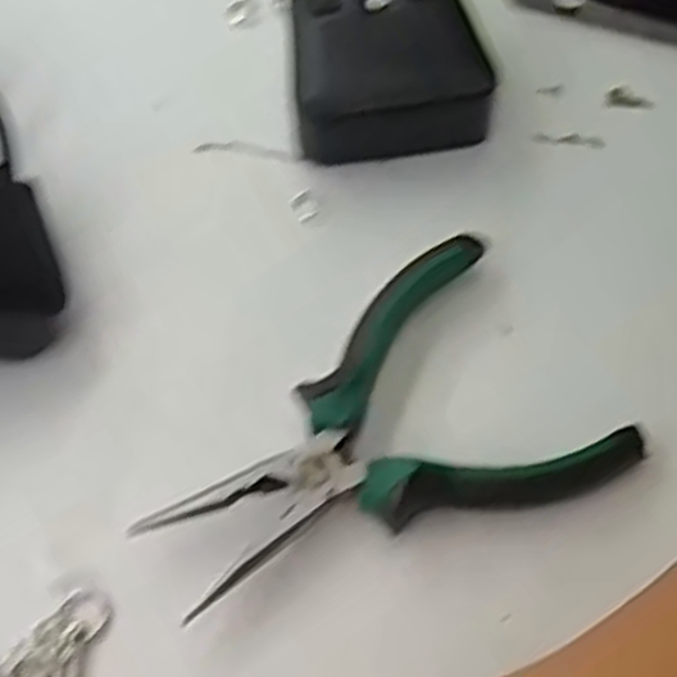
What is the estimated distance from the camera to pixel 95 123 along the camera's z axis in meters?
0.386

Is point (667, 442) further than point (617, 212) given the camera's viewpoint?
No

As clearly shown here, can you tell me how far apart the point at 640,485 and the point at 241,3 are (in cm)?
26.2

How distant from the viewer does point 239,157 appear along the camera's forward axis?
376mm

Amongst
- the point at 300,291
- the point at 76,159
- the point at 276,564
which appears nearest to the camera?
the point at 276,564

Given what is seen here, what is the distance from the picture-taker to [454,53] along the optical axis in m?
0.360

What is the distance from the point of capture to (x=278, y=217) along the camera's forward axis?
14.14 inches

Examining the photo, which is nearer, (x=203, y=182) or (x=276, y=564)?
(x=276, y=564)

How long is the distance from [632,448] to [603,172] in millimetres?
117

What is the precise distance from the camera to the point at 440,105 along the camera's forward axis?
35.6 cm

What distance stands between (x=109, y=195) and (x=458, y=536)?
0.597ft

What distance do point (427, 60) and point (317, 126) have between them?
4.8cm

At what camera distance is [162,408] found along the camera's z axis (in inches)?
12.45

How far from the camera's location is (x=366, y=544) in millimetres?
297

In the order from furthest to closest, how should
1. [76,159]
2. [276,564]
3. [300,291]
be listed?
[76,159], [300,291], [276,564]

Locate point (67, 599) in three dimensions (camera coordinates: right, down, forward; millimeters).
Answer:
(-84, 81, 291)

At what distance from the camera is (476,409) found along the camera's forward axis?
320mm

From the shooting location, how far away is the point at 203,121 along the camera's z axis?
0.388 m

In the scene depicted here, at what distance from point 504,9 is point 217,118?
131mm

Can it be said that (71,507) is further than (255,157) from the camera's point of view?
No

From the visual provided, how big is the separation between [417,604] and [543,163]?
180 mm

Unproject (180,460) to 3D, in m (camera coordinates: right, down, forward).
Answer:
(-0.051, 0.040, 0.306)

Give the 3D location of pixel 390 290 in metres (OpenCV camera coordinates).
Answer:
(0.018, -0.017, 0.335)
